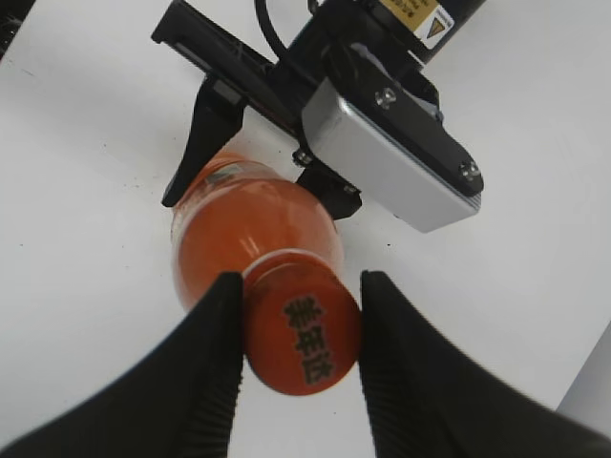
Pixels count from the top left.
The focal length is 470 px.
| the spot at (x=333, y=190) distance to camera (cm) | 25.1 |
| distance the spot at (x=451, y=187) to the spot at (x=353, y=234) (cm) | 21.1 |
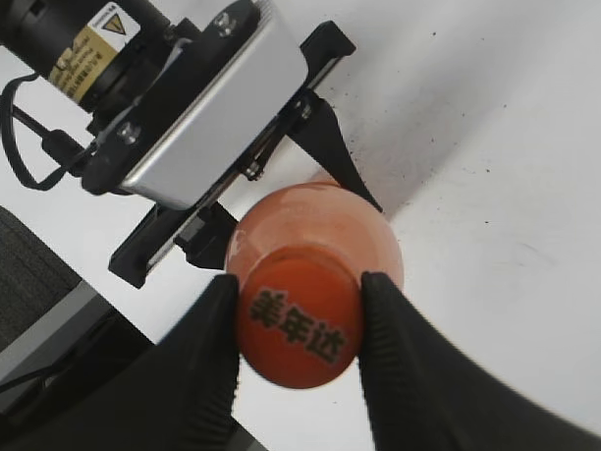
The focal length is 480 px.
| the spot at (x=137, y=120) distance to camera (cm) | 14.9 |
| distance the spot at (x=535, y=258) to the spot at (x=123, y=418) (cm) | 32.0 |
